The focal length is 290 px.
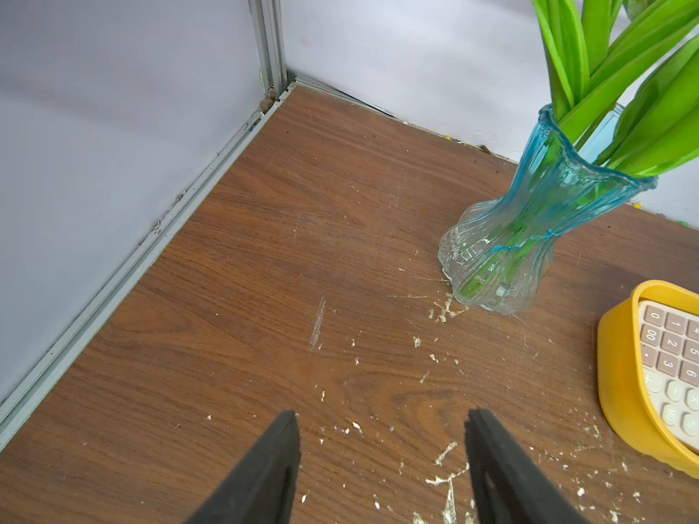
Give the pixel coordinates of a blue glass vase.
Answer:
[501, 253]

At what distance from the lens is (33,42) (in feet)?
0.771

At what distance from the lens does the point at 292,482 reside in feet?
0.298

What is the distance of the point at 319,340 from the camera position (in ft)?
0.978

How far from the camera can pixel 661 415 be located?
0.240 meters

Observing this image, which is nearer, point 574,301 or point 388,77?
point 574,301

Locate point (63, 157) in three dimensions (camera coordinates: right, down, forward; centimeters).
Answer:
(-24.1, -8.4, 27.5)

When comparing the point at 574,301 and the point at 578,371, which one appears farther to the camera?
the point at 574,301

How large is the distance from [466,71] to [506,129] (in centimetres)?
10.3

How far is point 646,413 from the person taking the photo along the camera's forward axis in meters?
0.223

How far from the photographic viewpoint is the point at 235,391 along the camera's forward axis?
10.79 inches

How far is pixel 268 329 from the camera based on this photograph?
301 millimetres

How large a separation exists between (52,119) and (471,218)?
37.6cm

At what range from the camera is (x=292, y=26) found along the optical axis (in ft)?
1.445

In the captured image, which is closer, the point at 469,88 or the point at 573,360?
the point at 573,360

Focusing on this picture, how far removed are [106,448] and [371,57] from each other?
20.03 inches

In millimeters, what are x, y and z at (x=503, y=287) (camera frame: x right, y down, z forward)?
(152, 23, 275)

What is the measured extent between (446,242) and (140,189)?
1.144ft
